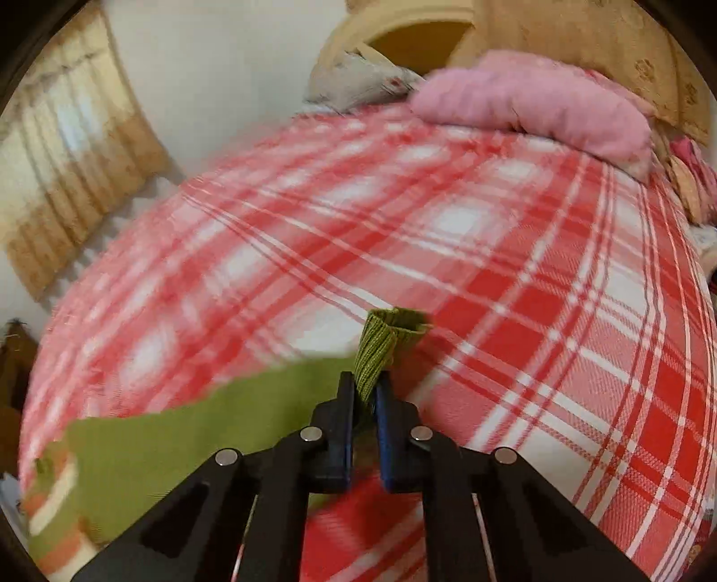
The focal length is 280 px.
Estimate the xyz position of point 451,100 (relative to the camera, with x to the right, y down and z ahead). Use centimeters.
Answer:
(19.2, -43.9, 43.5)

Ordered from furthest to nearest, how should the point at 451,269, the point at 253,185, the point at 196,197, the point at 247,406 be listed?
the point at 196,197
the point at 253,185
the point at 451,269
the point at 247,406

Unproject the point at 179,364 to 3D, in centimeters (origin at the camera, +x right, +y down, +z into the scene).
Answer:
(-19.5, 6.1, 24.5)

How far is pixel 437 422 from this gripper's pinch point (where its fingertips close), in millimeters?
64

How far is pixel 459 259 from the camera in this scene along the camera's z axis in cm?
23.8

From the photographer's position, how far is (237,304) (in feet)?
0.916

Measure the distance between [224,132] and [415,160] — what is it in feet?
6.112

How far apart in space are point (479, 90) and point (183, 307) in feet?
2.174

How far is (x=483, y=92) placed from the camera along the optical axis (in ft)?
1.271

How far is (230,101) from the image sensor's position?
1.397 m

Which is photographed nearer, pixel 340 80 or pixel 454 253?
pixel 454 253

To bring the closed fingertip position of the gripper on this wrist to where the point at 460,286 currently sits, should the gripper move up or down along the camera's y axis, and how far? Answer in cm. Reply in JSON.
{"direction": "up", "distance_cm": 5.5}

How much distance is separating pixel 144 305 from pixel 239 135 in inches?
73.35

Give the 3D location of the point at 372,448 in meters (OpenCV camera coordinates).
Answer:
(0.007, 0.082, 0.146)

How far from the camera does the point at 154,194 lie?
1.397 metres

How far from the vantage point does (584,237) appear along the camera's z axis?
0.710 ft

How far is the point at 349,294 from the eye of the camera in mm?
244

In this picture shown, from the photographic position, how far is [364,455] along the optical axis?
0.473ft

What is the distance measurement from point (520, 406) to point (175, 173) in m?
2.157

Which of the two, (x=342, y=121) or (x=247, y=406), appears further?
(x=342, y=121)

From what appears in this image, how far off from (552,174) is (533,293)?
256 mm

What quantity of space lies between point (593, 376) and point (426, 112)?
0.607 meters

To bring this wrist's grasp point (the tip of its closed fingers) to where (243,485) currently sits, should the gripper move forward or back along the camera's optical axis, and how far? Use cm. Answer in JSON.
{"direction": "back", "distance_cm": 6.7}

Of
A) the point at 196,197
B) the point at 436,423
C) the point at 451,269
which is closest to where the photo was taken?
the point at 436,423

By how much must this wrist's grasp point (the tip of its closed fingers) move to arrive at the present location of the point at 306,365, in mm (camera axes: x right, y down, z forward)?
(-40, 5, 66)

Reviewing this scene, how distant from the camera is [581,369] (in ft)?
0.480

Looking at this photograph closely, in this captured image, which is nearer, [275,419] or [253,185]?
[275,419]
